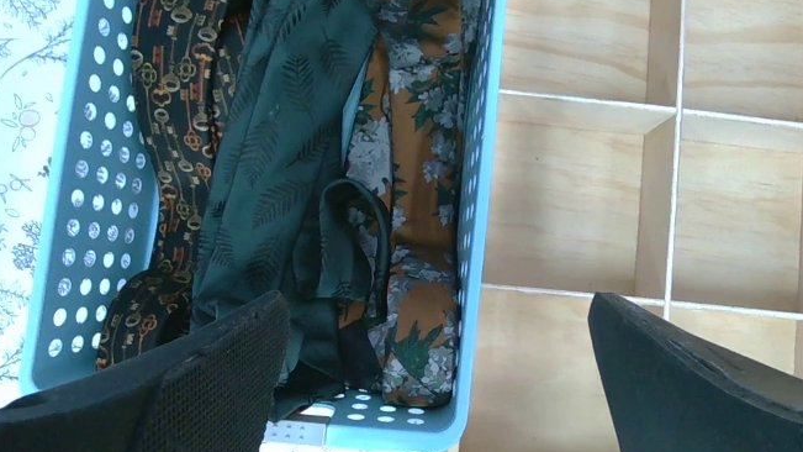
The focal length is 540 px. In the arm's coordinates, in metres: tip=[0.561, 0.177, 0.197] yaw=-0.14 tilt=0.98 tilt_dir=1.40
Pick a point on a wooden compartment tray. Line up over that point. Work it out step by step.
Wooden compartment tray: at (754, 206)
Spot straight below the gripper: (433, 297)
Error right in the image ~ 0.211 m
Error up in the image ~ 0.056 m
Image right, in the arm's axes = (cos(yaw), sin(yaw)) = (cos(-0.14), sin(-0.14)) = (0.990, -0.140)
Image up, in the arm's axes = (-sin(yaw), cos(yaw)) = (0.140, 0.990)
Move = error right * image right + error up * image up = 0.211 * (0.990, -0.140) + 0.056 * (0.140, 0.990) = (0.217, 0.026) m
New position = tip + move = (0.561, 0.177) + (0.217, 0.026) = (0.778, 0.203) m
Distance to move = sqrt(0.217**2 + 0.026**2) = 0.219 m
Already lined up (within 0.02 m)? 0.219 >= 0.02, so no
